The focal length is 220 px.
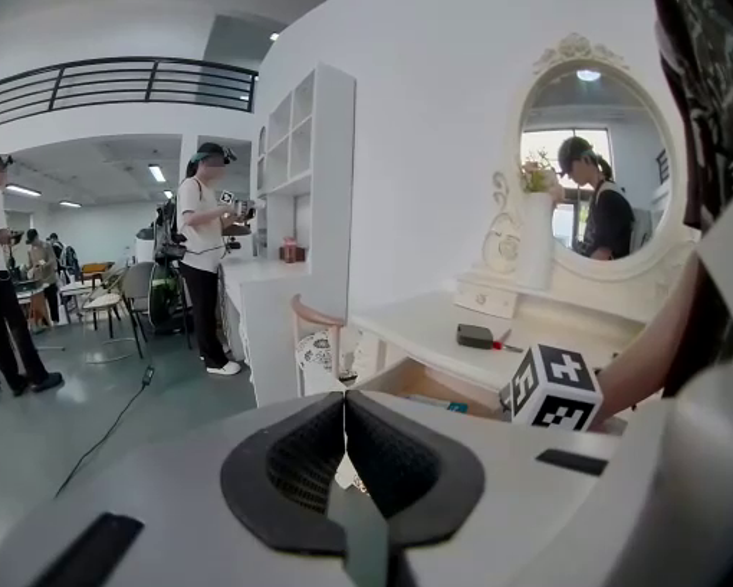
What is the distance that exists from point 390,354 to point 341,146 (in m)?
1.070

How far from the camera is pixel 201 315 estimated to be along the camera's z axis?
1.158 m

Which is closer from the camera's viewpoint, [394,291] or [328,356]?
[328,356]

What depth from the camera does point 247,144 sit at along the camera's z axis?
2.521 m

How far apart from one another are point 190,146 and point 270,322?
9.377 ft

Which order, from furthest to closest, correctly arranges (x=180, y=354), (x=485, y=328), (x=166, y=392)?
(x=180, y=354) → (x=166, y=392) → (x=485, y=328)

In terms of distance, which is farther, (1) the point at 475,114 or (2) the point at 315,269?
(2) the point at 315,269

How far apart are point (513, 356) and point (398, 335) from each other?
8.48 inches

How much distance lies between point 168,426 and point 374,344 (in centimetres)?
123.2

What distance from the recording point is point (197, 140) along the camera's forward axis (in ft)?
6.415

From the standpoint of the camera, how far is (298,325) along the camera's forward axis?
100.1 centimetres

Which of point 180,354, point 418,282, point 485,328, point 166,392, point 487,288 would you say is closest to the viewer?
point 485,328

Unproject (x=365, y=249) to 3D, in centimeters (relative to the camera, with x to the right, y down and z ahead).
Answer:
(-0.2, -22.7, 110.8)

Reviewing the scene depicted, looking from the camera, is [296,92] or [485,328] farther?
[296,92]

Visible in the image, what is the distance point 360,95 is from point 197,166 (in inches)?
41.16

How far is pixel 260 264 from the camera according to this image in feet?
4.324

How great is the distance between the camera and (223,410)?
97.8cm

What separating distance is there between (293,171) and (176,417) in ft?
5.154

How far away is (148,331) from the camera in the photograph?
1.505 meters

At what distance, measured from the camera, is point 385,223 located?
0.984 metres

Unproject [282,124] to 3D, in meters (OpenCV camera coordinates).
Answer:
(-0.592, -1.252, 1.276)

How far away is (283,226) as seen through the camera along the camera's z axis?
1.548 meters

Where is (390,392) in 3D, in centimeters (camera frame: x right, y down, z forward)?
(5.0, 19.9, 41.7)
